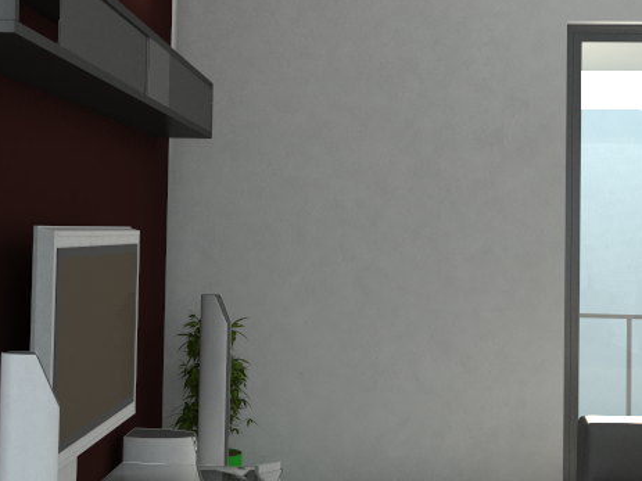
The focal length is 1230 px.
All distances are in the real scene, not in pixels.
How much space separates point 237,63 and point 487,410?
95.2 inches

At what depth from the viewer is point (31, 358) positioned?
3.17 meters

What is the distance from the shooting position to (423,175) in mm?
6966

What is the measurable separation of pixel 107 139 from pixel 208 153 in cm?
160

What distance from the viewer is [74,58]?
11.9 feet

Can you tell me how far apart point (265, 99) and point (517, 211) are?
1562mm

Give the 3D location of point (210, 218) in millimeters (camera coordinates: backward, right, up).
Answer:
(-7029, -636, 128)

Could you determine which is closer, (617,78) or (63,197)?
(63,197)

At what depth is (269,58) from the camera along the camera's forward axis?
7003 millimetres

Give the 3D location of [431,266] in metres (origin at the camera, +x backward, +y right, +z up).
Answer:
(-6.97, 0.62, -0.15)

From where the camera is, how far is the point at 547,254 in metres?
6.94

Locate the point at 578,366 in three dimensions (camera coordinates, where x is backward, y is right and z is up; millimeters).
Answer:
(-7032, 1450, -706)

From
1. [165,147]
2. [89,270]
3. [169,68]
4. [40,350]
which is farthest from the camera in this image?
[165,147]

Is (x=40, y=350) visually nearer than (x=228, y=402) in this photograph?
Yes

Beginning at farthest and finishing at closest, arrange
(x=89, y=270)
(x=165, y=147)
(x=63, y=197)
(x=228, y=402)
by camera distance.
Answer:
(x=165, y=147) → (x=228, y=402) → (x=63, y=197) → (x=89, y=270)

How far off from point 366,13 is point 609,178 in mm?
1665

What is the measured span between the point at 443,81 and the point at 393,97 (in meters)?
0.30

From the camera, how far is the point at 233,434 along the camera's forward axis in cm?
703

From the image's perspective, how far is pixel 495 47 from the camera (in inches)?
273

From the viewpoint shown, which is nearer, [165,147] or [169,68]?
[169,68]

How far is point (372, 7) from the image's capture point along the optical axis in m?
6.97

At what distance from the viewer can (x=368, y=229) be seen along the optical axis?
275 inches

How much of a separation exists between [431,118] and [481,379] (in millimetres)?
1488
